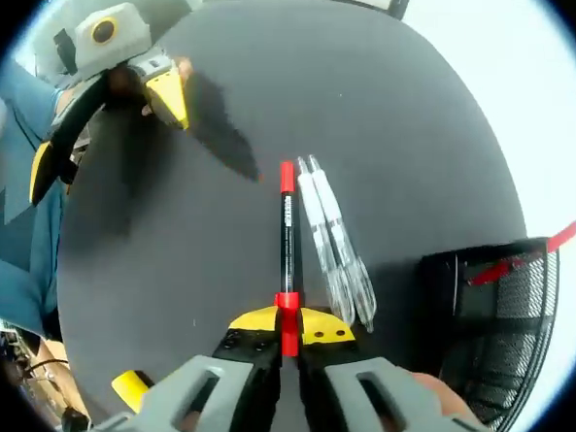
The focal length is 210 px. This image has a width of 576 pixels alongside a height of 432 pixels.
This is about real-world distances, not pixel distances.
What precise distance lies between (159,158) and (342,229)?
0.166m

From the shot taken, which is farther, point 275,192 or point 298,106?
point 298,106

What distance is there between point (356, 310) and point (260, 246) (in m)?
0.081

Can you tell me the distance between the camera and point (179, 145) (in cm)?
16.0

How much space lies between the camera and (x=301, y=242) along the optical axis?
14.1 cm

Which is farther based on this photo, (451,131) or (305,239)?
(451,131)

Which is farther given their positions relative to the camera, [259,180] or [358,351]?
[259,180]

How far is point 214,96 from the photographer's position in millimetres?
180

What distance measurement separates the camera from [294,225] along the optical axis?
14.5cm

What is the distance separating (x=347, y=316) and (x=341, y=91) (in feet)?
0.711

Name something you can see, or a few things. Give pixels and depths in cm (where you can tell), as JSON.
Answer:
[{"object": "clear pens", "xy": [340, 239]}, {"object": "mesh holder", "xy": [490, 321]}, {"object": "red pen", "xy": [564, 236]}, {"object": "black table", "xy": [373, 107], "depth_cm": 18.8}]

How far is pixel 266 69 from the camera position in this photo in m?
0.198

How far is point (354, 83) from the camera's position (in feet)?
0.654

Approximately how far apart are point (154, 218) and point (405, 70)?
38.8 centimetres

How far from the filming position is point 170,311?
0.120 m

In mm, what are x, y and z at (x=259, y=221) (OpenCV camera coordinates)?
(-20, 4, 144)

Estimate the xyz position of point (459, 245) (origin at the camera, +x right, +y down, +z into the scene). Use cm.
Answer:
(16.6, 2.9, 14.8)

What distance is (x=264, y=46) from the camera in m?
0.219
